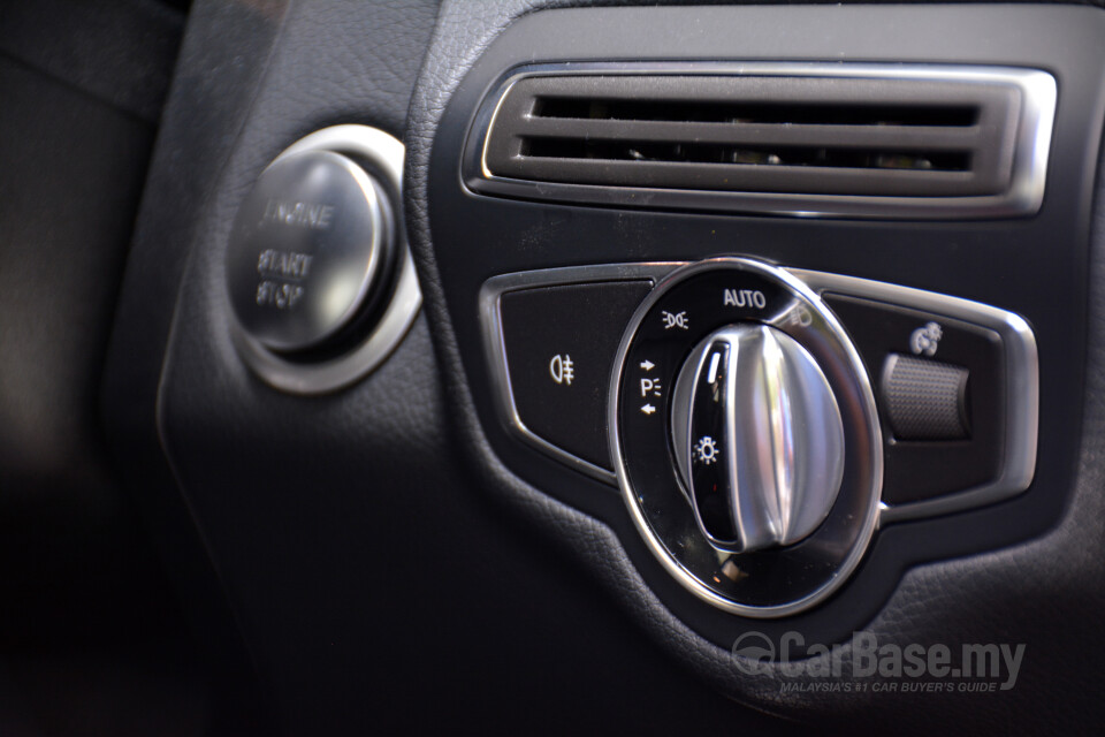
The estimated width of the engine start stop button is 36 mm.
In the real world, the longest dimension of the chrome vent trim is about 101 mm.
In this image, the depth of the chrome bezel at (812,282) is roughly 239 mm.
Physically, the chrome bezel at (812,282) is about 92 mm in length.
